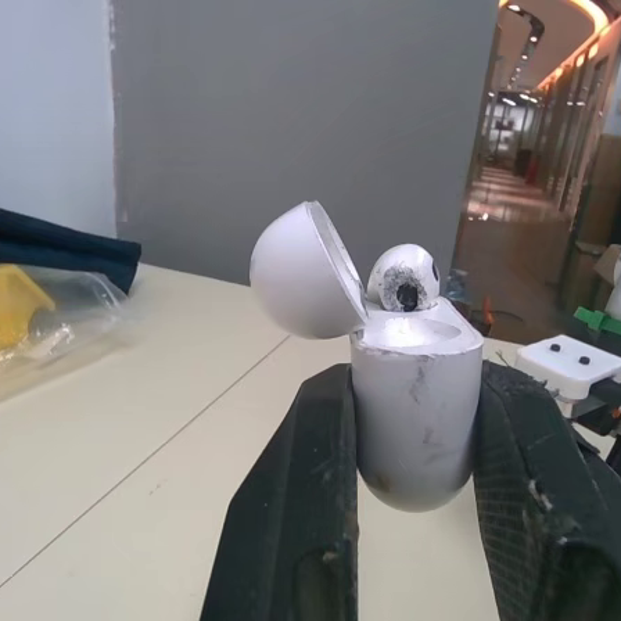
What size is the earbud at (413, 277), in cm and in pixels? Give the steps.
Physical size: about 1.1 cm
Opposite edges: (369, 277), (438, 277)
Size in the image = 438 - 369 = 69 px
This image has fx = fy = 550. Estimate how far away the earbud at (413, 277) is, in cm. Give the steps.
Depth = focal length * physical size / size in the image = 550 * 1.1 / 69 = 8.8 cm
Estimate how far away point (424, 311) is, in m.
0.09
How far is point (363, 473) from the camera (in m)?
0.09
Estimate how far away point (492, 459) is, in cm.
7.7
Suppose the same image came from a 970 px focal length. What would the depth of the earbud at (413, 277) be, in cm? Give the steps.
Depth = focal length * physical size / size in the image = 970 * 1.1 / 69 = 15.5 cm
